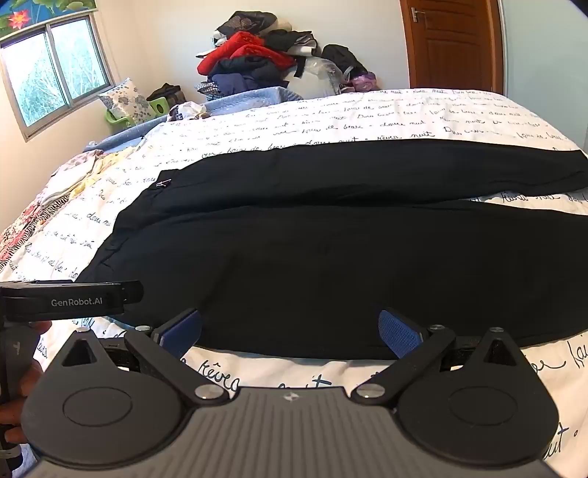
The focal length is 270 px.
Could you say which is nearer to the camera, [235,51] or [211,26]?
[235,51]

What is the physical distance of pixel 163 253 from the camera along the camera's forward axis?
0.30m

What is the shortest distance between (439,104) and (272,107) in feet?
1.52

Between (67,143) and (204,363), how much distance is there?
7.983ft

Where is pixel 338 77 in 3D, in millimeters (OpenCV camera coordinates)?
(337, -1293, 1780)

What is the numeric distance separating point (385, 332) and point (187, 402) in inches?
3.54

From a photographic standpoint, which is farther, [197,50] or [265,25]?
[197,50]

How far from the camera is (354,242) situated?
0.810 ft

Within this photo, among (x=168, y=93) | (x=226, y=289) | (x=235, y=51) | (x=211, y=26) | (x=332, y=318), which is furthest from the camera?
(x=168, y=93)

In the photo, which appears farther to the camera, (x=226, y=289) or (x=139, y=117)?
(x=139, y=117)

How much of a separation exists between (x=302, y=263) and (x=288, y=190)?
111 millimetres

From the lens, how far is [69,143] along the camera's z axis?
157.1 cm

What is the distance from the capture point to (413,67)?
70.85 inches

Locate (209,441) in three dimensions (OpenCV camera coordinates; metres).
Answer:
(-0.016, 0.038, 0.042)

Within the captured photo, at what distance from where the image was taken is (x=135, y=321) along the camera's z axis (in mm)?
228

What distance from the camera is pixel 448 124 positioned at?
1.349 ft

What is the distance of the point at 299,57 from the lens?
173.4 centimetres

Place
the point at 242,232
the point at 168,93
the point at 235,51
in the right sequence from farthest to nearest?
the point at 168,93 → the point at 235,51 → the point at 242,232

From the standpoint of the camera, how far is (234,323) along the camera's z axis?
20.8cm

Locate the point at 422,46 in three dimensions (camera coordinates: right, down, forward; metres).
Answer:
(1.069, -1.684, 1.643)

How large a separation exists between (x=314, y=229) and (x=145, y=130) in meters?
1.36

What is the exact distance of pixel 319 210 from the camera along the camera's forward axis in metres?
0.29

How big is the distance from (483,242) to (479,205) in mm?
59
